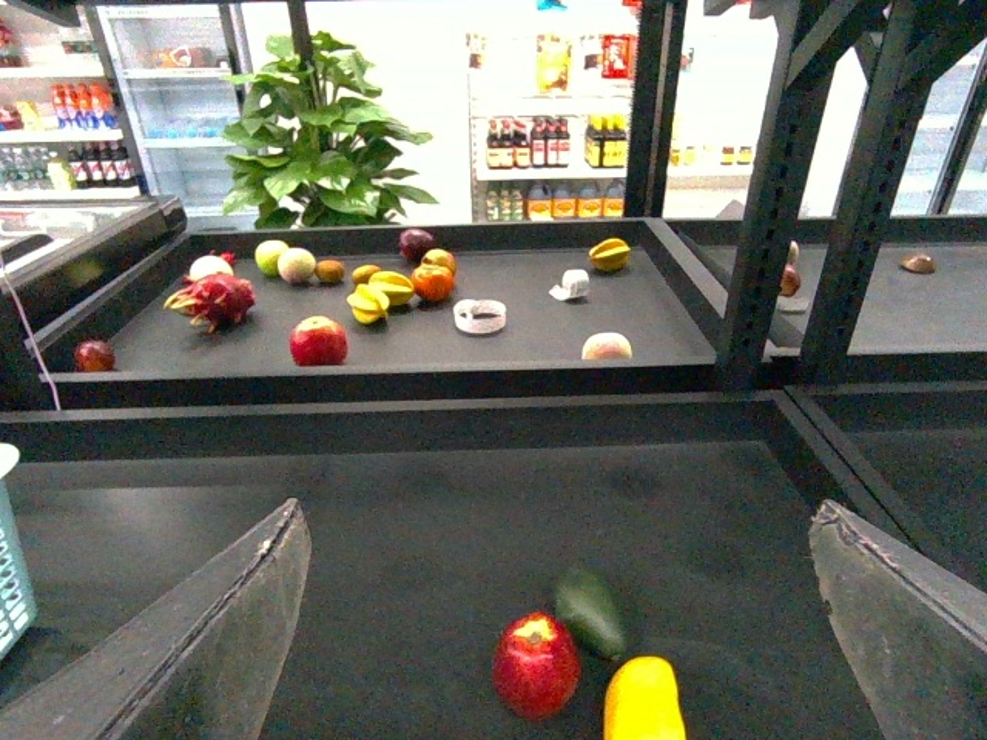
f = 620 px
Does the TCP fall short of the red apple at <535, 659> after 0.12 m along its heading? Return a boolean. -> True
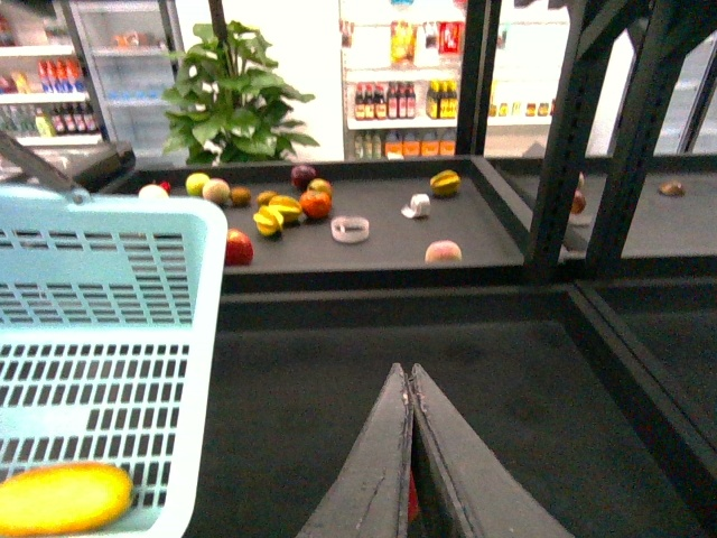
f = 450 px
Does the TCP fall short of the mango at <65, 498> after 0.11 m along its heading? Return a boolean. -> True
